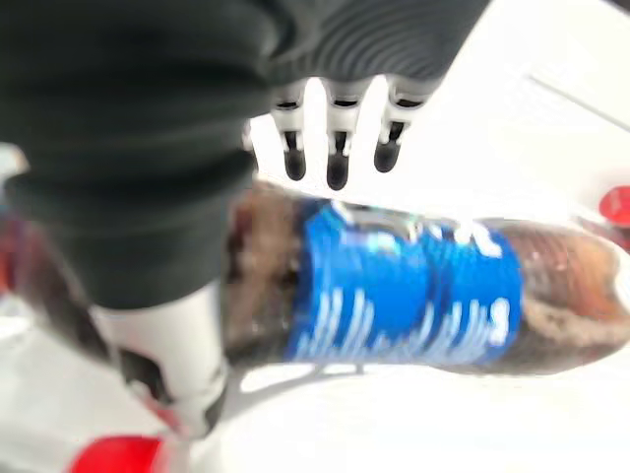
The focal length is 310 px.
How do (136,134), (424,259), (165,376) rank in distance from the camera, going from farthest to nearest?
(424,259) > (165,376) > (136,134)

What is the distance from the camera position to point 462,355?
11.0cm

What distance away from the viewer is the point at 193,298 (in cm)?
6.6

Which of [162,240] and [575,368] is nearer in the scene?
[162,240]

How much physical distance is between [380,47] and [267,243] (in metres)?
0.06

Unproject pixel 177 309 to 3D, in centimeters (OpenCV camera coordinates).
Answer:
(-2.6, 1.2, 6.5)

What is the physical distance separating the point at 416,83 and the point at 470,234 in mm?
53

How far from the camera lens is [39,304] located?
0.09m

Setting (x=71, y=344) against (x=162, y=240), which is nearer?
(x=162, y=240)

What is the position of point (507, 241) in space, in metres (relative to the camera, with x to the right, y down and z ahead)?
(0.074, -0.003, 0.111)

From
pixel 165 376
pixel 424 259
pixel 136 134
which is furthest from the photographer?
pixel 424 259

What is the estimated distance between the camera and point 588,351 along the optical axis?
0.391 ft

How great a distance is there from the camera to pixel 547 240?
117 millimetres

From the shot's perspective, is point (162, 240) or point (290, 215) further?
point (290, 215)

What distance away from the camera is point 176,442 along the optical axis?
129 mm

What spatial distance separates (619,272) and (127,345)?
0.561 ft

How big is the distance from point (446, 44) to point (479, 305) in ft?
0.26

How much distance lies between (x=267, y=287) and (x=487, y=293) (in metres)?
0.07

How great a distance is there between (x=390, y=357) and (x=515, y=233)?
6.5 cm

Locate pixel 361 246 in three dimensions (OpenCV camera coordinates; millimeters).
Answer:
(19, -1, 98)

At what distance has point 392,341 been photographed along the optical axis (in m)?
0.10

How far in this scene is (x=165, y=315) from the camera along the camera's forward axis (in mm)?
65

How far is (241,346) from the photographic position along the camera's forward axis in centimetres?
9.4
